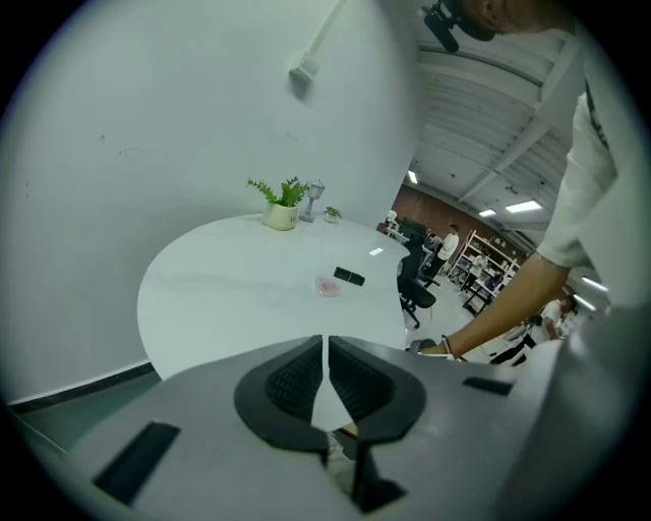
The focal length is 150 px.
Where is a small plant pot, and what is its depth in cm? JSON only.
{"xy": [279, 218], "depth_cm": 46.8}
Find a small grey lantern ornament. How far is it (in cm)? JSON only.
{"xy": [317, 187], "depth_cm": 60.8}
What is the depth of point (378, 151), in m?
1.017
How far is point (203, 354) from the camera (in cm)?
12.8
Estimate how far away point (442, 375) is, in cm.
4.8
